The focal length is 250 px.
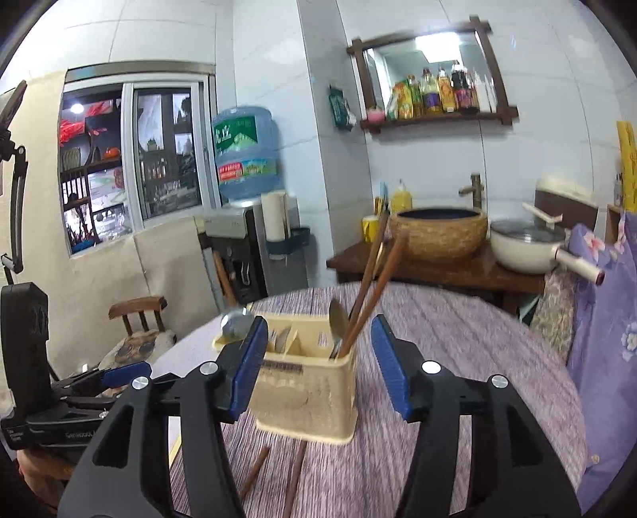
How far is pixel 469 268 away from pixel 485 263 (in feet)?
0.252

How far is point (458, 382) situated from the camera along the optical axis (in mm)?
69

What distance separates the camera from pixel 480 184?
0.823 metres

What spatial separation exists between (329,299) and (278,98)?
2.882 feet

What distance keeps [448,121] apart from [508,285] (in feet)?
2.501

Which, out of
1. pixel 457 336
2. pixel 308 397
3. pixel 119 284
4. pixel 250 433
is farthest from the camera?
pixel 119 284

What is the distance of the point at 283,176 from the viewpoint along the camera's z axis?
1.026 meters

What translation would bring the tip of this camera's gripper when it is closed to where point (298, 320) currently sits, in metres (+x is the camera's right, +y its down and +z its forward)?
(-0.023, 0.033, 0.137)

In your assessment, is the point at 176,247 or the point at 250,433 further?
the point at 176,247

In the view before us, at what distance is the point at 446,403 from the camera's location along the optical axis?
0.060 metres

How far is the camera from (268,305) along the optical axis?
622mm

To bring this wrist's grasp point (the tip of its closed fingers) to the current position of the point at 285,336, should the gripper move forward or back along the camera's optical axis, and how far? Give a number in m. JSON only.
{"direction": "forward", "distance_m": 0.146}

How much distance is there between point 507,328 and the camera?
1.197 ft

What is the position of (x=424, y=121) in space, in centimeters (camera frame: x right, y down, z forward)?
(47.0, -60.8, 89.9)

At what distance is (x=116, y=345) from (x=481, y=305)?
1131mm

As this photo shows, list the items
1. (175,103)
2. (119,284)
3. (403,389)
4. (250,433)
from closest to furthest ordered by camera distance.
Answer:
(403,389) → (250,433) → (119,284) → (175,103)

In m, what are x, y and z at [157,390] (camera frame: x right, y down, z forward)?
(-0.060, 0.050, 0.067)

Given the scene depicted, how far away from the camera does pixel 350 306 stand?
1.876ft

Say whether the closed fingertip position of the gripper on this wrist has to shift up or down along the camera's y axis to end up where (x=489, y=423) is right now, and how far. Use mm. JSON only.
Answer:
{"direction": "down", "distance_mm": 18}

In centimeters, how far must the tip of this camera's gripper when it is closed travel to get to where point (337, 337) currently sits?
10.3

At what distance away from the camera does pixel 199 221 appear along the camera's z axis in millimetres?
1006

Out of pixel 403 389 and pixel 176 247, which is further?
pixel 176 247

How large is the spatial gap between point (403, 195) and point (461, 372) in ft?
3.003

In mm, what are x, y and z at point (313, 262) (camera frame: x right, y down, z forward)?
(-21, 20, 1078)

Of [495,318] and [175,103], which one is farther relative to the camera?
[175,103]

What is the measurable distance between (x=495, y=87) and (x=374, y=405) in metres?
1.198

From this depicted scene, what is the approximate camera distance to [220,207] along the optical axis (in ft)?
3.341
